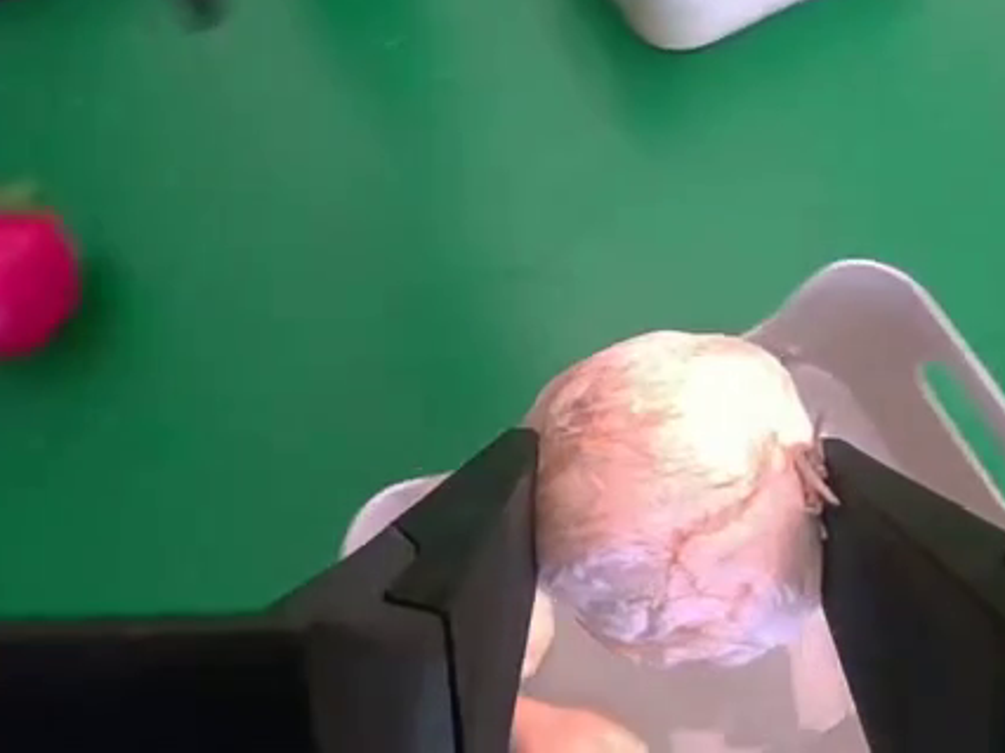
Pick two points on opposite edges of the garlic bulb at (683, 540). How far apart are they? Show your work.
True size ≈ 4.2 cm
Opposite edges: (671, 331), (691, 660)
Size in the image = √((691 - 671)² + (660 - 331)²) = 330 px
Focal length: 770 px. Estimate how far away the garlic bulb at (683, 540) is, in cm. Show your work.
Distance from the camera = focal length · true size / size in the image = 770 · 4.2 / 330 = 9.8 cm
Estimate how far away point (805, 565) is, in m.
0.095
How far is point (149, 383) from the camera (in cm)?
31.7
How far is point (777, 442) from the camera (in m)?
0.096
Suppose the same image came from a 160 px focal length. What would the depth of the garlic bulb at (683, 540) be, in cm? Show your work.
Distance from the camera = focal length · true size / size in the image = 160 · 4.2 / 330 = 2.0 cm
